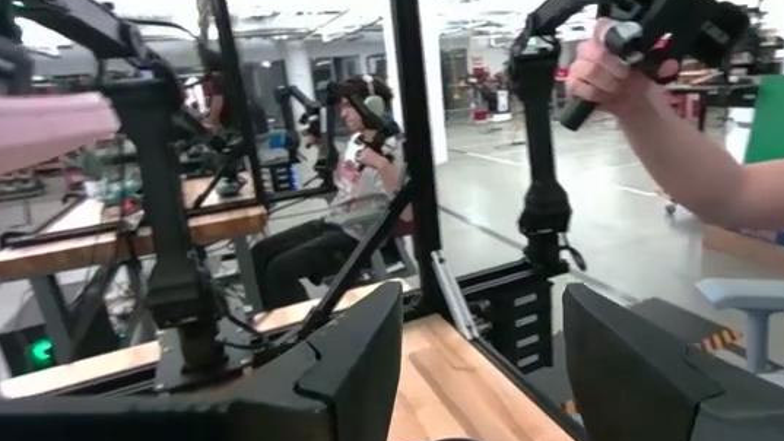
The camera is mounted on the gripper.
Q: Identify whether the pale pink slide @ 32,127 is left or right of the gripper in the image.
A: Left.
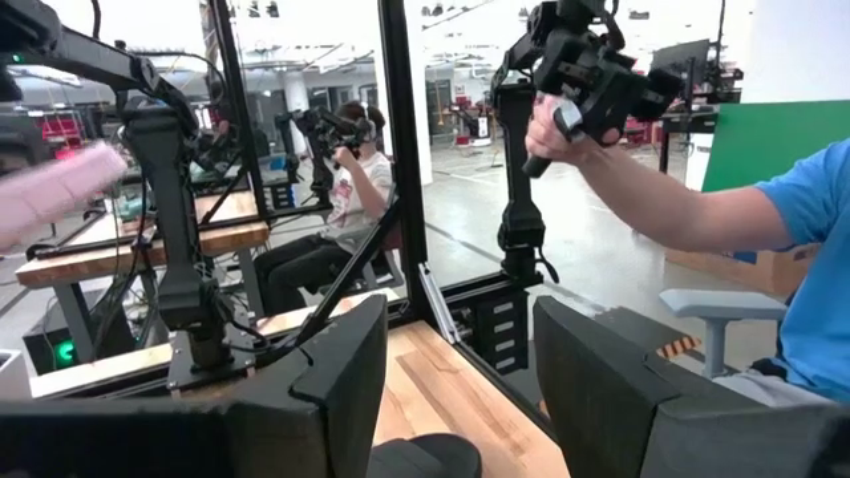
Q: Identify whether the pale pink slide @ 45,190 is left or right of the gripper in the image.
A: Left.
